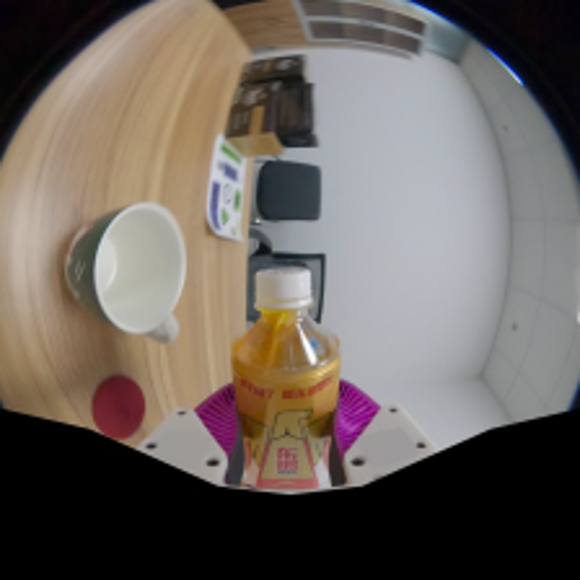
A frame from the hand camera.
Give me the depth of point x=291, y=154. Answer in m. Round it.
It's about 1.49 m away.
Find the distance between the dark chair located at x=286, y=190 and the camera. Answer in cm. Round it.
127 cm, roughly.
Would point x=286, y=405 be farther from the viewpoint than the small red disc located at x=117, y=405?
no
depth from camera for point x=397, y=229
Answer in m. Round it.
Its depth is about 1.45 m.
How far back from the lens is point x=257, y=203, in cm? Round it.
The camera is 128 cm from point x=257, y=203.
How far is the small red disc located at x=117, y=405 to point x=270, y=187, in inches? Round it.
About 52 in, straight-line.
